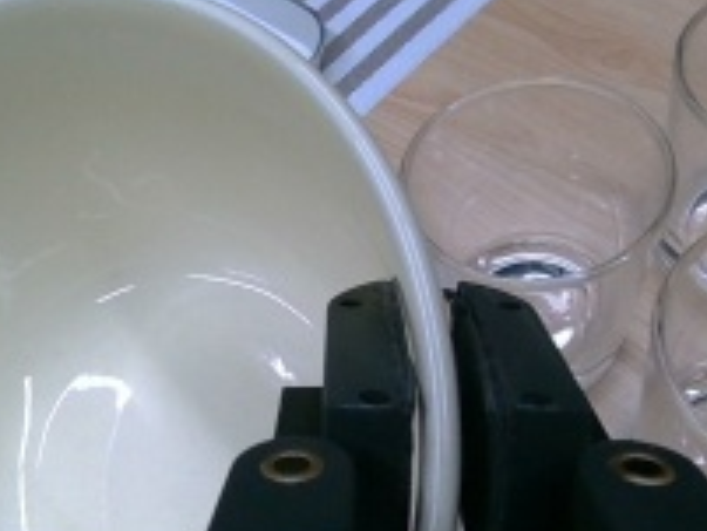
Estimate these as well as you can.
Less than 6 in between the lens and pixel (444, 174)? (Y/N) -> N.
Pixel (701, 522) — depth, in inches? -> 2.4 in.
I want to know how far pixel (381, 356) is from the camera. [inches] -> 3.3 in.
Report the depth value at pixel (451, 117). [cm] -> 22.9 cm.
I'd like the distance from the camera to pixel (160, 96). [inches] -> 5.3 in.
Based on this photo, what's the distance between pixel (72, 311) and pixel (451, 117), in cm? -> 12.1 cm.
